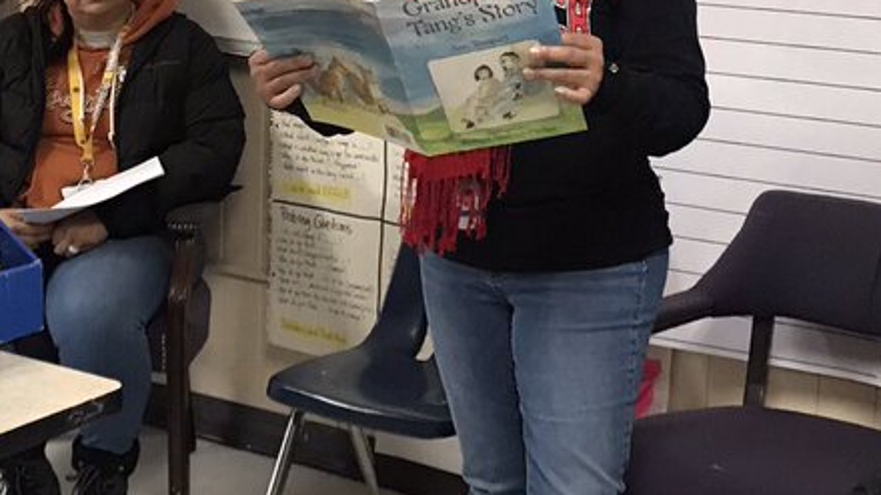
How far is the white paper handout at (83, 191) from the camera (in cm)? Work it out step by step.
Opposite edges: (8, 224), (163, 170)
Actual size ≈ 31.6 cm
Apparent size = √((163 − 8)² + (224 − 170)²) = 164 px
Focal length ≈ 1800 px
Distance from the camera = focal length × actual size ÷ apparent size = 1800 × 31.6 ÷ 164 = 346.8 cm
